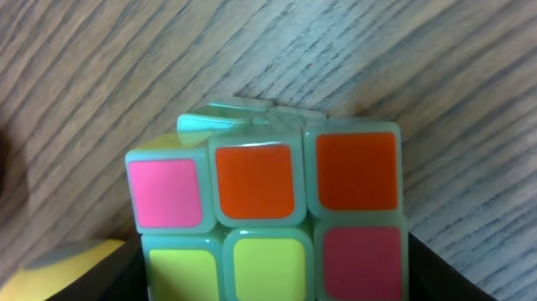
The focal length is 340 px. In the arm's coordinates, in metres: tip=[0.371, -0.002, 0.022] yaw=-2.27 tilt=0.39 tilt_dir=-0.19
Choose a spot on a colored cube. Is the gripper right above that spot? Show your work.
Colored cube: at (268, 253)
Going straight down, the gripper lands at: (270, 240)
Offset right in the picture ≈ 0.006 m
Offset up in the picture ≈ 0.009 m, after correcting for the viewing angle (in raw pixels, the point is below the landing spot)
Picture right, in the arm's axes = (cos(yaw), sin(yaw)) = (cos(-2.27), sin(-2.27)) = (-0.644, -0.765)
Picture up, in the arm's axes = (-sin(yaw), cos(yaw)) = (0.765, -0.644)
Move = offset right × picture right + offset up × picture up = 0.006 × (-0.644, -0.765) + 0.009 × (0.765, -0.644) = (0.003, -0.010) m
New position = tip + move = (0.371, -0.002) + (0.003, -0.010) = (0.374, -0.012) m
Distance to move = √(0.003² + (-0.010)²) = 0.010 m
Lined up (within 0.02 m)? 0.010 < 0.02, so yes
